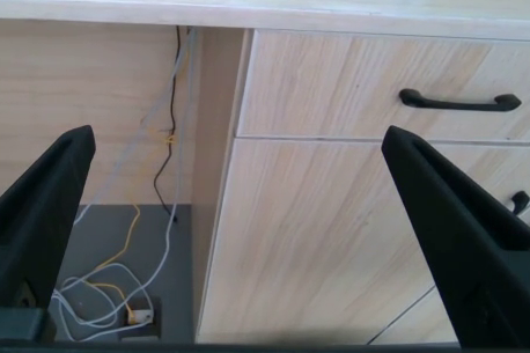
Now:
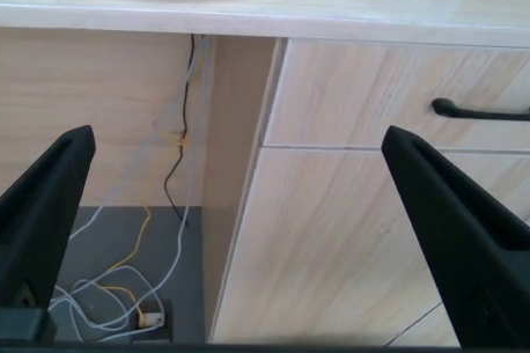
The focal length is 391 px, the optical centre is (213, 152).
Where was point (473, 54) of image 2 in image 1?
[436, 45]
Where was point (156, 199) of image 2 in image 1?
[146, 197]
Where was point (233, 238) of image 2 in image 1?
[213, 231]
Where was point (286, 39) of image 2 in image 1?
[252, 30]
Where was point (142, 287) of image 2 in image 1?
[131, 284]
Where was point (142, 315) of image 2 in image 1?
[131, 312]
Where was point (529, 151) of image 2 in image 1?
[497, 141]
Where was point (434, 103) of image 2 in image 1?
[401, 94]
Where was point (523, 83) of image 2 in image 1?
[486, 74]
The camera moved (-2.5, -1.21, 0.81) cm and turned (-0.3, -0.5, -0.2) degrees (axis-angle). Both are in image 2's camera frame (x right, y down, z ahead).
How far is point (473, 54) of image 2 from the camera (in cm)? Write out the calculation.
Match in image 1: (436, 45)
Lens distortion: small
With the camera's turn undone = (436, 45) rotated by (0.3, 0.5, 0.2) degrees = (441, 43)
Parallax in x = 441 - 473 = -32 px
Pixels from centre = 441 - 213 = 228 px
Depth = (focal length * move right - pixels from centre * move ahead) / parallax = (391 * (-2.5) - 228 * 0.81) / (-32) = (-977.5 - 184.68) / (-32) = -1162.18 / (-32) = 36.3 cm
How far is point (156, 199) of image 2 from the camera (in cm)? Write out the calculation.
Match in image 1: (146, 197)
Lens distortion: small
With the camera's turn undone = (146, 197) rotated by (0.3, 0.5, 0.2) degrees = (149, 195)
Parallax in x = 149 - 156 = -7 px, too small to triangulate
Depth by eye: about 129.4 cm
